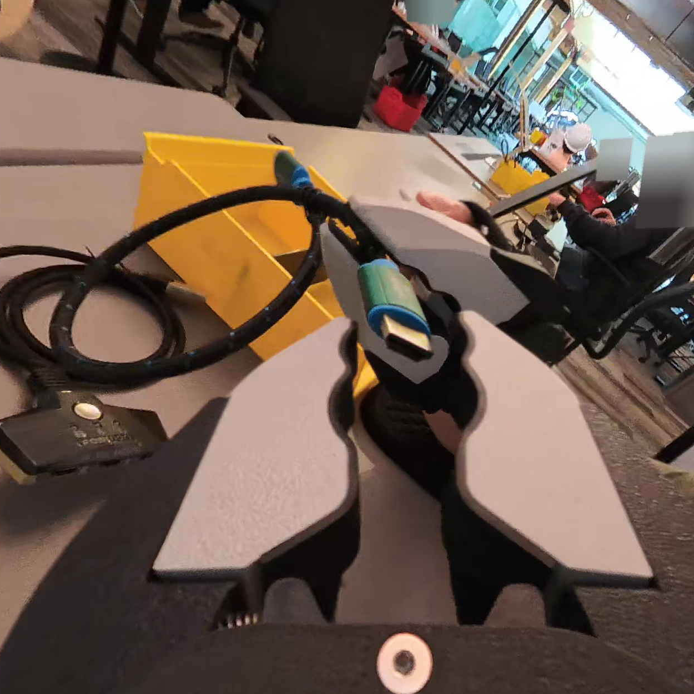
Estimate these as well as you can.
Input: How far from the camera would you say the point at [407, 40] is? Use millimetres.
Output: 4663 mm.
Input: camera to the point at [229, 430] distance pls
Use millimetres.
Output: 89 mm.
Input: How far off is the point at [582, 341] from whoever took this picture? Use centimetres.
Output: 186.4 cm.
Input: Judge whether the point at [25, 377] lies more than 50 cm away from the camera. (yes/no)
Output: No.
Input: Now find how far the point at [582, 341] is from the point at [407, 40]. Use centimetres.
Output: 426.3 cm.
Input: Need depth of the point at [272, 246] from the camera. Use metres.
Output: 0.602 m.
